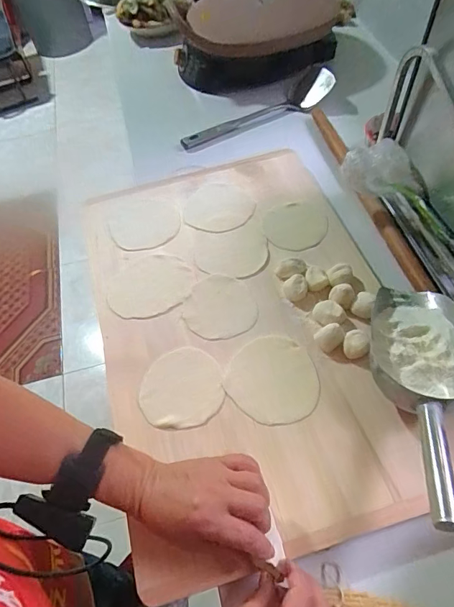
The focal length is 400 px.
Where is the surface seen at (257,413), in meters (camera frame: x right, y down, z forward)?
(0.034, 0.123, 0.447)

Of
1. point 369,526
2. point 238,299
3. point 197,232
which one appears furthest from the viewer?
point 197,232

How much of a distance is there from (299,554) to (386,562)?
88mm

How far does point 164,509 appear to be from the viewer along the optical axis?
0.34 meters

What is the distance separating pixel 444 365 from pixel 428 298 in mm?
98

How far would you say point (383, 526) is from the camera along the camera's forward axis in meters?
0.38

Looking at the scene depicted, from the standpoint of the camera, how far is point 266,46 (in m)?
0.80

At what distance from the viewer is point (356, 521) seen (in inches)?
15.18

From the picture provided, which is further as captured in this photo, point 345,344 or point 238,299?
point 238,299

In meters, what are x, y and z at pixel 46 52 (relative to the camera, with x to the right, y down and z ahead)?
(-1.037, -1.434, 2.362)

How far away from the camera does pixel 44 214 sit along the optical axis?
1592mm

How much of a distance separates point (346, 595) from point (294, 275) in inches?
13.52

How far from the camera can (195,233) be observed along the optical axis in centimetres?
60.3

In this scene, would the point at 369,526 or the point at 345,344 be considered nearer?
the point at 369,526

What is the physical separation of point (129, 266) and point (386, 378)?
1.220 feet

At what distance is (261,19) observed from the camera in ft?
3.12

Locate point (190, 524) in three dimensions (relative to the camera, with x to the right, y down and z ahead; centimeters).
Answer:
(-3.0, 18.3, 33.0)

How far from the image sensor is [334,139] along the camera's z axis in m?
0.75

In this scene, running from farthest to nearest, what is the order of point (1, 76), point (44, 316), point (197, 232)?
point (1, 76) → point (44, 316) → point (197, 232)

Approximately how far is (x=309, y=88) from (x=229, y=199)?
1.115 feet

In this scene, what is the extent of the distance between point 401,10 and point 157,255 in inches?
33.93

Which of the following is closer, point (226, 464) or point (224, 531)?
point (224, 531)

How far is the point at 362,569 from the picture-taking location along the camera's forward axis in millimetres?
380
